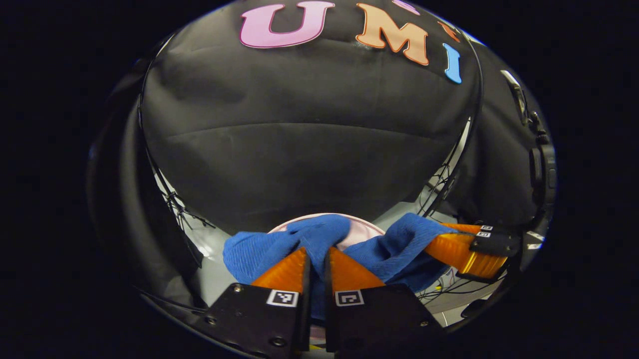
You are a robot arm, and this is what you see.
1. Compare the depth of the spot at pixel (233,212) and the spot at pixel (297,85). Which is farther?
[a] the spot at pixel (297,85)
[b] the spot at pixel (233,212)
b
2. Given the spot at pixel (422,139) and the spot at pixel (340,133), return the one closer to the camera.
[a] the spot at pixel (340,133)
[b] the spot at pixel (422,139)
a
3. Estimate the true distance between the spot at pixel (309,162) and the spot at pixel (361,207).
[a] 1.74 m
[b] 0.82 m
[c] 0.38 m
[d] 3.71 m
c
4. Work out how far the spot at pixel (233,212) is from the spot at pixel (340,133).
[a] 0.75 m
[b] 0.49 m
b
5. Tell me the distance from the viewpoint to the spot at pixel (361,207).
[a] 0.72 m
[b] 1.25 m
a
6. So how far away from us is the spot at pixel (309,162) in this picture?
[a] 0.48 m
[b] 0.12 m
[c] 0.24 m
a
7. What is the Euclidean distance between the spot at pixel (212,285) and the spot at pixel (422,139)?
[a] 1.27 m
[b] 2.65 m
a
8. what is distance of the spot at pixel (212,285) to the camera
[a] 0.52 m
[b] 0.13 m
[c] 0.26 m
[d] 1.03 m
a
